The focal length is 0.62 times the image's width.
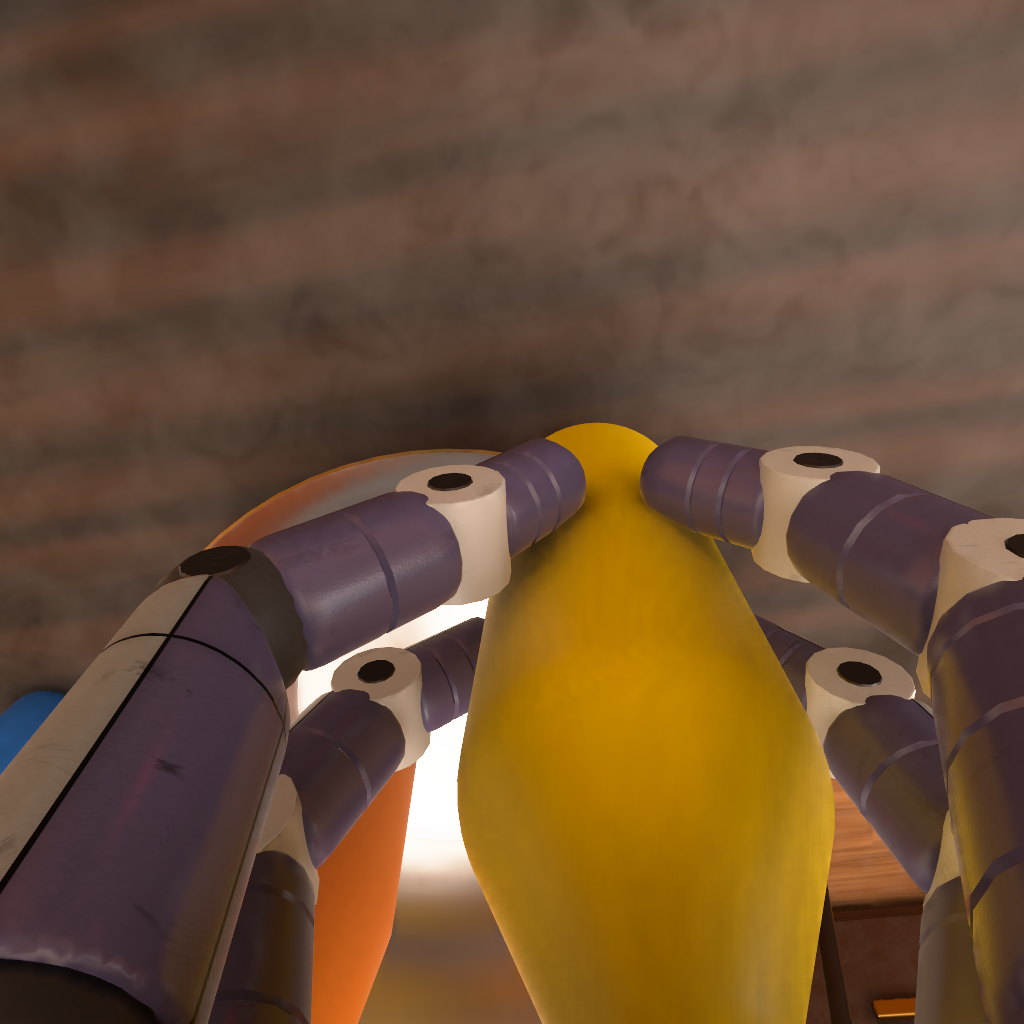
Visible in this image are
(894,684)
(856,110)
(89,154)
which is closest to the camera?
(894,684)

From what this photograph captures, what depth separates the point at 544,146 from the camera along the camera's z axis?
293 millimetres

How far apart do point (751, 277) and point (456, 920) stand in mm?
381

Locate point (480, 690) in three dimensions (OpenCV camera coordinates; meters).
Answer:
(-0.007, 0.037, 0.136)

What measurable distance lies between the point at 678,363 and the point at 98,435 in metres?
0.318

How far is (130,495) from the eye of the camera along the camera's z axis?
0.375 meters

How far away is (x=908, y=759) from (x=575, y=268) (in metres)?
0.248

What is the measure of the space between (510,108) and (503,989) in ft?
1.427

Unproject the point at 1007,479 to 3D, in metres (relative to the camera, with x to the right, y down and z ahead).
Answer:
(0.259, -0.017, 0.339)

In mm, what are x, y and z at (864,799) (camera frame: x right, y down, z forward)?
(82, 67, 151)

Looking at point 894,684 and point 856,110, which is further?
point 856,110

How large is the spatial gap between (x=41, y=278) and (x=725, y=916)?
0.401 meters

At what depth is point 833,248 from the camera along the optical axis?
30.2 centimetres

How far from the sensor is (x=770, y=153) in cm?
28.9

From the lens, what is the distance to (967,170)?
28.7 centimetres

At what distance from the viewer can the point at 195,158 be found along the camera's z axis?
30.4 centimetres

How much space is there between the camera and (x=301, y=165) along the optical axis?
0.302 m

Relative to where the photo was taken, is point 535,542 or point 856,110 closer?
point 535,542

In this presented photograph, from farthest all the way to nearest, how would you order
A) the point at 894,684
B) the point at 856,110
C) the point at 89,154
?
the point at 89,154, the point at 856,110, the point at 894,684

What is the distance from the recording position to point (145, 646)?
90 millimetres

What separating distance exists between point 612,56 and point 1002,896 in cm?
31.8

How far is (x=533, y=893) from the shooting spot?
0.325ft

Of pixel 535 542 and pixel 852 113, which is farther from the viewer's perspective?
pixel 852 113
